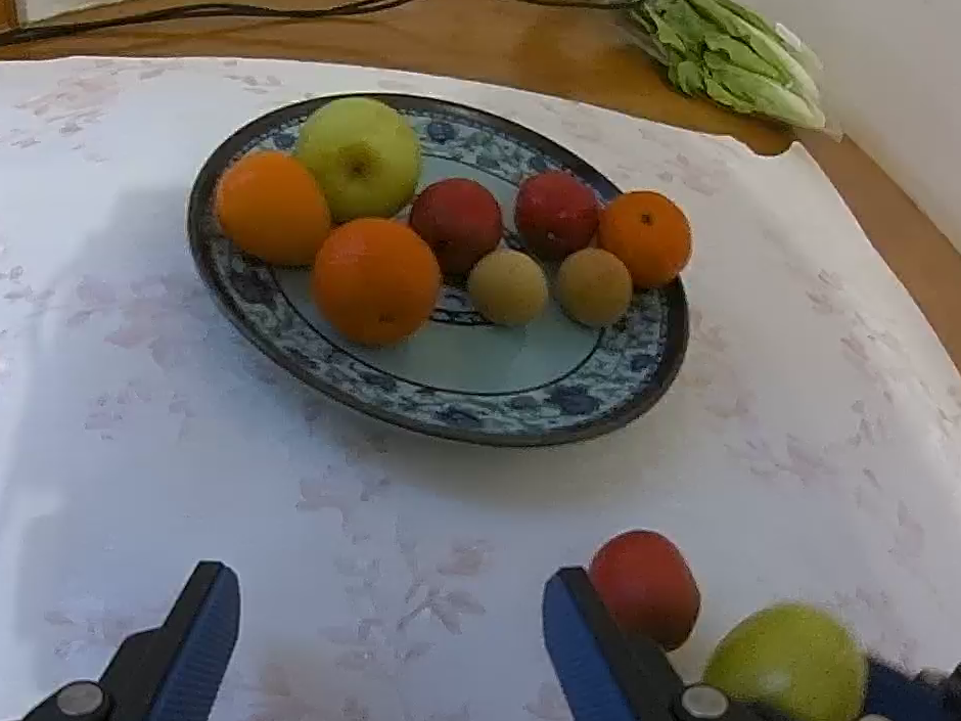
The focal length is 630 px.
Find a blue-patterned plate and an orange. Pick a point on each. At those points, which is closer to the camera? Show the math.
Blue-patterned plate: at (552, 382), depth: about 18.9 cm
Orange: at (375, 276), depth: about 16.2 cm
Compare the depths: 16.2 < 18.9
Closer to the camera: orange
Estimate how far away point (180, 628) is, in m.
0.092
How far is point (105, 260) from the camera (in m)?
0.189
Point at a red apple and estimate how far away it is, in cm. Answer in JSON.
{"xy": [455, 216], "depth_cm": 18.9}
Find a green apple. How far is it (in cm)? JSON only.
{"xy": [359, 147], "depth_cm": 18.3}
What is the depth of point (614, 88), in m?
0.375
